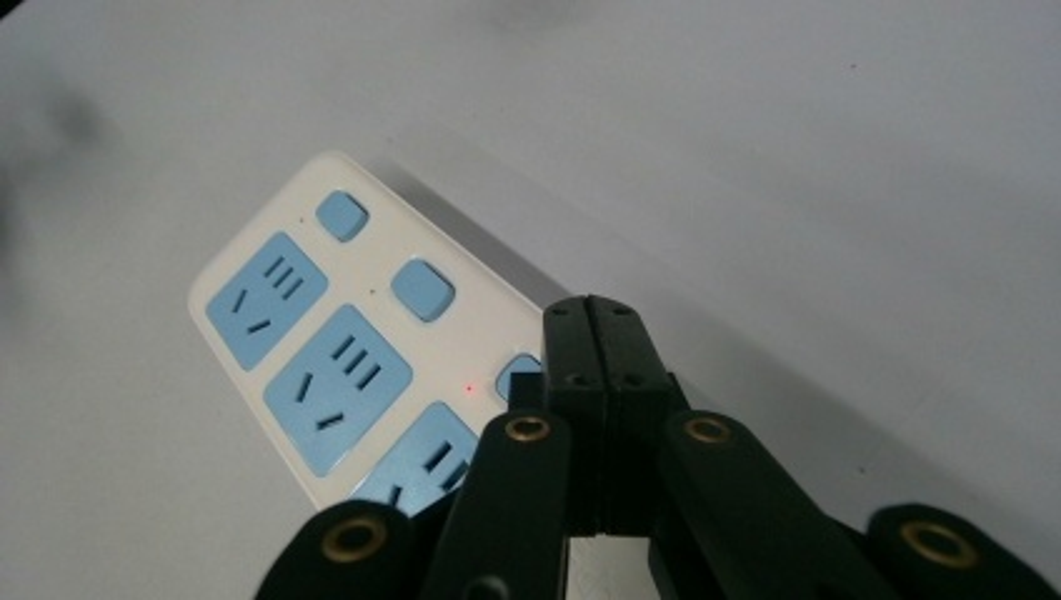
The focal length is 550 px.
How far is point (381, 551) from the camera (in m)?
0.052
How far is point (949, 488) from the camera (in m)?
0.112
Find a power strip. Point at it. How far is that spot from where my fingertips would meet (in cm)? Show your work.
Where the fingertips would meet: pixel (572, 331), depth ≈ 11.2 cm
Power strip: pixel (369, 333), depth ≈ 14.1 cm
Ahead = object depth - fingertip depth = 14.1 - 11.2 = 2.9 cm
Right of the fingertips ≈ -5.0 cm
Down from the fingertips ≈ 0.2 cm
Total distance = √(ahead² + right² + down²) = √(2.9² + (-5.0)² + 0.2²) = 5.8 cm
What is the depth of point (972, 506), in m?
0.110
